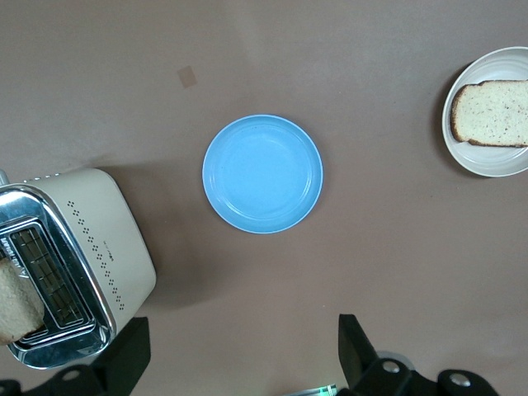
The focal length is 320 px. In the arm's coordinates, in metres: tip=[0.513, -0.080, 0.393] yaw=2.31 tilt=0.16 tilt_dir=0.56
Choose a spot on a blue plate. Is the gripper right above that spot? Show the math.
Blue plate: at (262, 165)
Where the gripper would land: (267, 182)
Error right in the picture ~ -0.007 m
Error up in the picture ~ 0.029 m
Picture right, in the arm's axes = (cos(yaw), sin(yaw)) = (cos(2.31), sin(2.31)) = (-0.674, 0.739)
Picture up, in the arm's axes = (-sin(yaw), cos(yaw)) = (-0.739, -0.674)
Move = error right * picture right + error up * picture up = -0.007 * (-0.674, 0.739) + 0.029 * (-0.739, -0.674) = (-0.017, -0.025) m
New position = tip + move = (0.513, -0.080) + (-0.017, -0.025) = (0.496, -0.105) m
Distance to move = sqrt((-0.017)**2 + (-0.025)**2) = 0.030 m
Lined up (within 0.02 m)? 0.030 >= 0.02, so no
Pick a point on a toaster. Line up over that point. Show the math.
Toaster: at (70, 237)
Where the gripper would land: (267, 182)
Error right in the picture ~ -0.240 m
Error up in the picture ~ -0.034 m
Picture right, in the arm's axes = (cos(yaw), sin(yaw)) = (cos(2.31), sin(2.31)) = (-0.674, 0.739)
Picture up, in the arm's axes = (-sin(yaw), cos(yaw)) = (-0.739, -0.674)
Move = error right * picture right + error up * picture up = -0.240 * (-0.674, 0.739) + (-0.034) * (-0.739, -0.674) = (0.187, -0.154) m
New position = tip + move = (0.513, -0.080) + (0.187, -0.154) = (0.700, -0.234) m
Distance to move = sqrt(0.187**2 + (-0.154)**2) = 0.242 m
Lined up before the move (within 0.02 m)? 0.242 >= 0.02, so no
